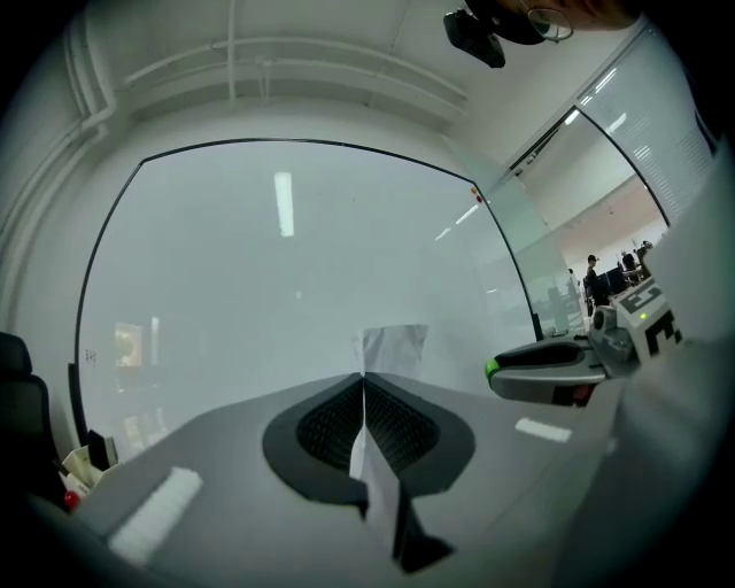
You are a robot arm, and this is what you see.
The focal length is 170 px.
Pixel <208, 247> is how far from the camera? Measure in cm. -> 22.3
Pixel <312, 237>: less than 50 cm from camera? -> Yes.
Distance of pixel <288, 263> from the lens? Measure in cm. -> 25.9
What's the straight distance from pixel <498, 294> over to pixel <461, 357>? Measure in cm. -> 23.6
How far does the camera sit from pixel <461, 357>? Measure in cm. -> 30.6
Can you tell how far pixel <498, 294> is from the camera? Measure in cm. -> 40.8
